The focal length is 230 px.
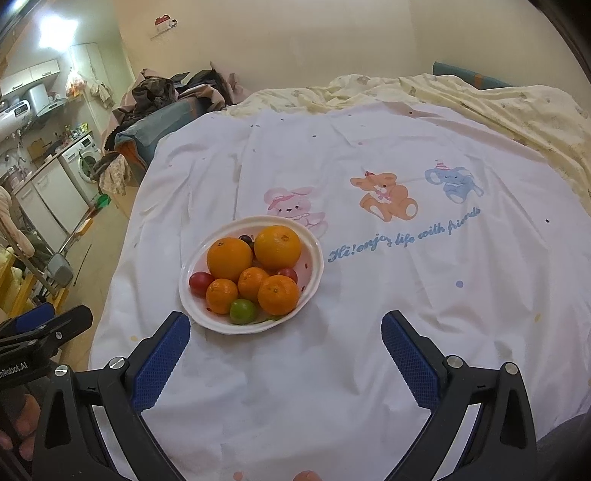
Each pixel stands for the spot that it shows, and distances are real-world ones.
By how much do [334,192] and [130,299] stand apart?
1.241 feet

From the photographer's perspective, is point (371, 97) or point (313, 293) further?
point (371, 97)

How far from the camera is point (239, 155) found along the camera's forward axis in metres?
0.539

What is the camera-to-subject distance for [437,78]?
0.835 metres

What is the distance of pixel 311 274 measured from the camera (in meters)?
0.288

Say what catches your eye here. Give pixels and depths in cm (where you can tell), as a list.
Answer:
- cream blanket [503,104]
- cloth-covered table [409,298]: 25.0 cm
- white bowl [314,252]: 31.0 cm

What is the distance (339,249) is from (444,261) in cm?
14.9

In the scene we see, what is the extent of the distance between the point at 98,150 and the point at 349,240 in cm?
310.5

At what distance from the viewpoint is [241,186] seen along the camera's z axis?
1.420 ft

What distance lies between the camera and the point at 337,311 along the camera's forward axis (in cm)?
24.9

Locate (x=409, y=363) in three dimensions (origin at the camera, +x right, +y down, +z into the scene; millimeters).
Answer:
(46, 48, 76)

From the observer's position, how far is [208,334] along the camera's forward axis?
0.253 meters

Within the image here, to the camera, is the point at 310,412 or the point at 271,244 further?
the point at 271,244

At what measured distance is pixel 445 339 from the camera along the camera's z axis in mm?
199

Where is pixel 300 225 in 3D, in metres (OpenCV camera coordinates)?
(0.007, -0.022, 0.343)

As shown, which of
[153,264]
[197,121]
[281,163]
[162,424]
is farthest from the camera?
[197,121]

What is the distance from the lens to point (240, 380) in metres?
0.211

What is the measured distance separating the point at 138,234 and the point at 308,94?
0.909 metres
